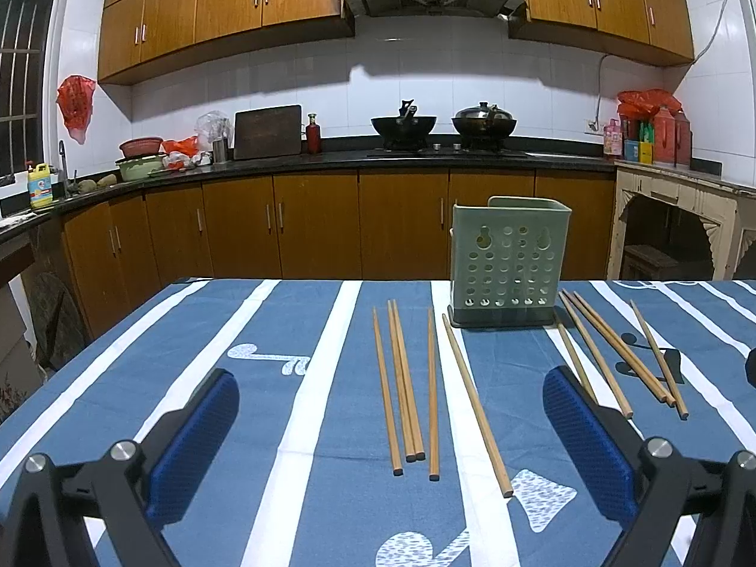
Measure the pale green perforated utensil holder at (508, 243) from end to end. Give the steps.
Actual size ≈ 15.8 cm
Endpoints: (507, 327), (511, 196)
Size in pixels = sqrt((511 - 507)^2 + (327 - 196)^2) = 131 px
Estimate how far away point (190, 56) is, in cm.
166.5
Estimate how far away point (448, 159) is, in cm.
146.9
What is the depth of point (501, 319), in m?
0.424
